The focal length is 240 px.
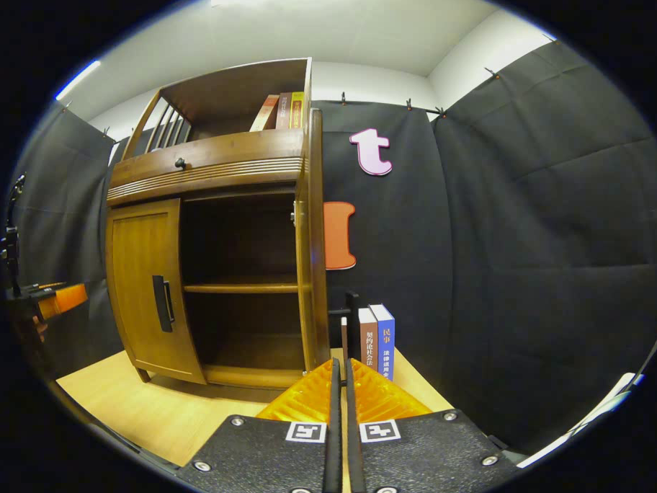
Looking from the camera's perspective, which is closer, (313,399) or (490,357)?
(313,399)

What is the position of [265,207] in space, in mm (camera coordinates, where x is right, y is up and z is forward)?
(-185, 131, 648)

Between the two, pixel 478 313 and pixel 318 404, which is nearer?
pixel 318 404

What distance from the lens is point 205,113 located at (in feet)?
2.516

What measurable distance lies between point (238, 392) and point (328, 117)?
53.46 inches

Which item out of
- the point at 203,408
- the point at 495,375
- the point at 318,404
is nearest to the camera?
the point at 318,404

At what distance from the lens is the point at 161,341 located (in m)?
0.424

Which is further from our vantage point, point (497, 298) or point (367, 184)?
point (367, 184)

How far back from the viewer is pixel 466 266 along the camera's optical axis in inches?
35.45

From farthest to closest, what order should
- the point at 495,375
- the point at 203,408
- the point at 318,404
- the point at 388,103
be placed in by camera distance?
the point at 388,103 → the point at 495,375 → the point at 203,408 → the point at 318,404

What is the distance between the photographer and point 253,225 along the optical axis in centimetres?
82.1

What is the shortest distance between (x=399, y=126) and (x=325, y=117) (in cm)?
38.6

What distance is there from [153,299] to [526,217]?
119.6 cm

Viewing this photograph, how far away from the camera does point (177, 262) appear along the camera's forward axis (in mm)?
432

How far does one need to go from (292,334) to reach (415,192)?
0.877 metres

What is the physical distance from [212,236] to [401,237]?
0.781 m

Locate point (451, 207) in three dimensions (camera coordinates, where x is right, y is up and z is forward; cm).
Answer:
(60.0, 21.8, 100.1)

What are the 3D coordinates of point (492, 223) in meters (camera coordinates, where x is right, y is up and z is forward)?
(0.674, 0.115, 0.771)

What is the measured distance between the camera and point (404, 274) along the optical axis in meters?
0.957

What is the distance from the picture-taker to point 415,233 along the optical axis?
96.9cm

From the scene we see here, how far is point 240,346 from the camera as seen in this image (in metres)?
0.692

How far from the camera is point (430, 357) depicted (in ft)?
3.027

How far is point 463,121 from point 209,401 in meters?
1.648
